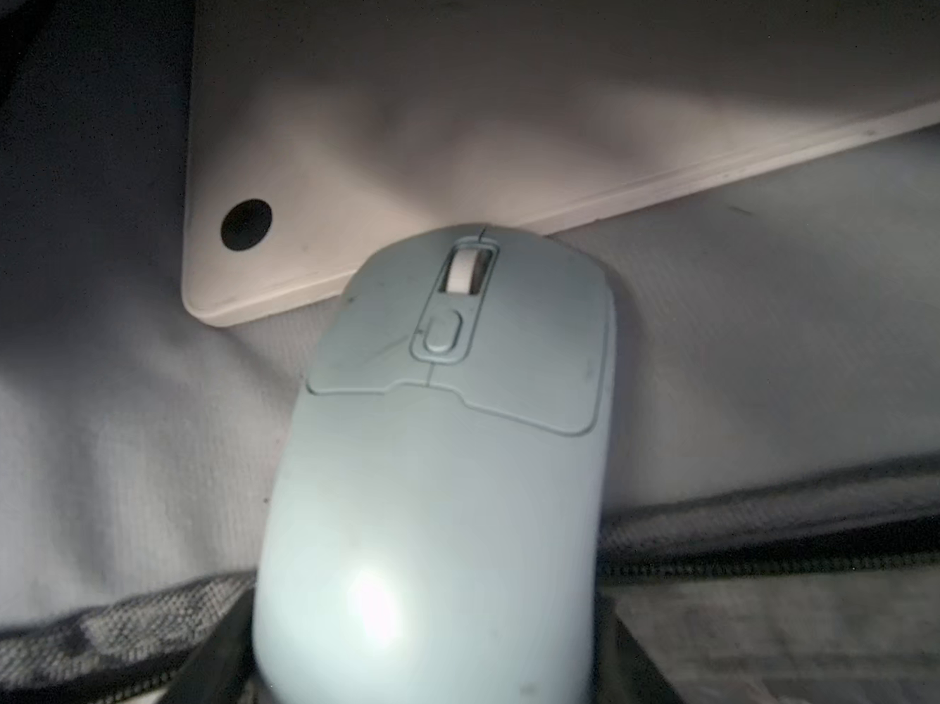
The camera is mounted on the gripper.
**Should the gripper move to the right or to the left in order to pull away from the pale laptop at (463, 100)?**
Left.

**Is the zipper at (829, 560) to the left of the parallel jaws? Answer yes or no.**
No.

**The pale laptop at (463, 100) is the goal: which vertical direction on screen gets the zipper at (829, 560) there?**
Up.

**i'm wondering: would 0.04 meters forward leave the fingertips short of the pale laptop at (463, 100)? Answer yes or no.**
Yes.

